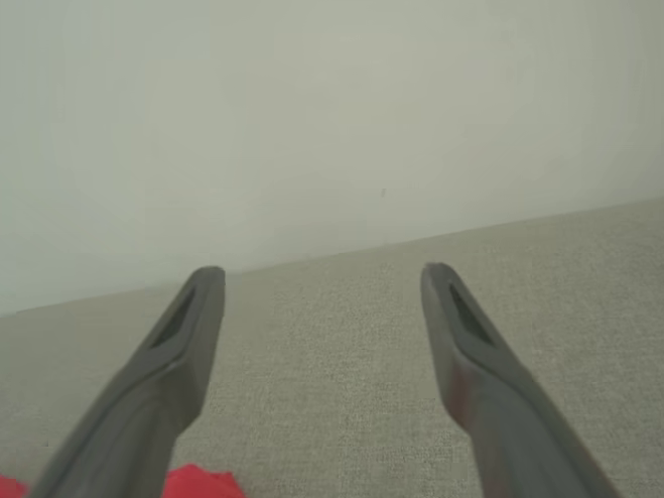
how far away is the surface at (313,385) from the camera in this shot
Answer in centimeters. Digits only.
28.1
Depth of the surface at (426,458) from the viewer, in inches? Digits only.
8.6
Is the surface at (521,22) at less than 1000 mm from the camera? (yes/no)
Yes.
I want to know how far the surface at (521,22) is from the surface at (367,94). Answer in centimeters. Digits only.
16.6
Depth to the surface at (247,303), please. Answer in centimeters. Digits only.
40.2
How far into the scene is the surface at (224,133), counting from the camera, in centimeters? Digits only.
59.9
